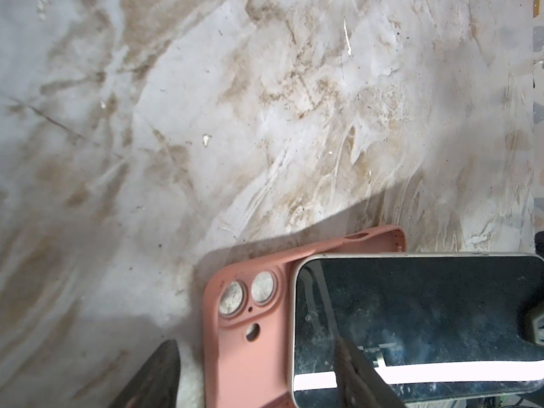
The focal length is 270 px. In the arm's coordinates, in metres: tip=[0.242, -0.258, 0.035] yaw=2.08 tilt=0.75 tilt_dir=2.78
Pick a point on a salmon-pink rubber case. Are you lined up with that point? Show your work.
Salmon-pink rubber case: at (248, 401)
Where the gripper would land if lowered vertically: (223, 334)
Gap right in the picture ≈ 0.014 m
Gap up in the picture ≈ -0.033 m
Picture right, in the arm's axes = (cos(yaw), sin(yaw)) = (cos(2.08), sin(2.08)) = (-0.487, 0.873)
Picture up, in the arm's axes = (-sin(yaw), cos(yaw)) = (-0.873, -0.487)
Move = gap right * picture right + gap up * picture up = 0.014 * (-0.487, 0.873) + (-0.033) * (-0.873, -0.487) = (0.022, 0.028) m
Target = tip + move = (0.242, -0.258) + (0.022, 0.028) = (0.264, -0.230) m
Length of the move = sqrt(0.022^2 + 0.028^2) = 0.036 m
Lined up (within 0.02 m)? 0.036 >= 0.02, so no
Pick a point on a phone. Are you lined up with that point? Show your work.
Phone: at (431, 312)
Where the gripper would land if lowered vertically: (223, 334)
Gap right in the picture ≈ 0.099 m
Gap up in the picture ≈ -0.001 m
Picture right, in the arm's axes = (cos(yaw), sin(yaw)) = (cos(2.08), sin(2.08)) = (-0.487, 0.873)
Picture up, in the arm's axes = (-sin(yaw), cos(yaw)) = (-0.873, -0.487)
Move = gap right * picture right + gap up * picture up = 0.099 * (-0.487, 0.873) + (-0.001) * (-0.873, -0.487) = (-0.047, 0.087) m
Target = tip + move = (0.242, -0.258) + (-0.047, 0.087) = (0.195, -0.171) m
Length of the move = sqrt((-0.047)^2 + 0.087^2) = 0.099 m
Lined up (within 0.02 m)? 0.099 >= 0.02, so no
